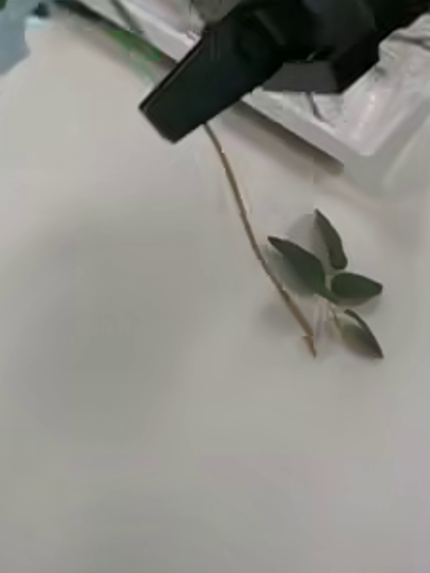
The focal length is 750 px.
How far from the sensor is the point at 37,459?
418 mm

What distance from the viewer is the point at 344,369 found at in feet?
1.87

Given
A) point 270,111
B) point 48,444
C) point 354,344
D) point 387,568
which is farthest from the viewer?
point 270,111

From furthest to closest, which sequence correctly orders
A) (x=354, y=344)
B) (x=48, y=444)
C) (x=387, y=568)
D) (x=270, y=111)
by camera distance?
(x=270, y=111)
(x=354, y=344)
(x=387, y=568)
(x=48, y=444)

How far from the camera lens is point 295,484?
48.7 centimetres

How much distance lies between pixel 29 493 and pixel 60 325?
4.47 inches

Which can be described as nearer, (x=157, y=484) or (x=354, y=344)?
(x=157, y=484)

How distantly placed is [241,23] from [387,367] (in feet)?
1.20

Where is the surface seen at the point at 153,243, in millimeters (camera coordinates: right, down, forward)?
(-46, -33, 563)

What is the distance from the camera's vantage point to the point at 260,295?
0.58 m

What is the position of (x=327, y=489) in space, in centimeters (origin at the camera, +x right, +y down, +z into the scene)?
(7.0, 12.8, 49.6)

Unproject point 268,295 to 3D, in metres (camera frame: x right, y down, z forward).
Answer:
(0.040, 0.006, 0.584)

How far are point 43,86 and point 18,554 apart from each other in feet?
1.28

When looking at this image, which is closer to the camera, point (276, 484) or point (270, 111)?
point (276, 484)

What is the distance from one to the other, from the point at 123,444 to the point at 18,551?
0.09 meters

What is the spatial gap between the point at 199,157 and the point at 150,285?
167 millimetres

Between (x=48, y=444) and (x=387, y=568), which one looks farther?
(x=387, y=568)

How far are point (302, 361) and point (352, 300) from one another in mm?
89

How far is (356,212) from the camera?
2.318ft

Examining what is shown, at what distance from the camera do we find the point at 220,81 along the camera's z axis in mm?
296

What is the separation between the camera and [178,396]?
1.600ft

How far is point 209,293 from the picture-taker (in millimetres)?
557

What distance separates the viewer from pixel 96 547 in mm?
404
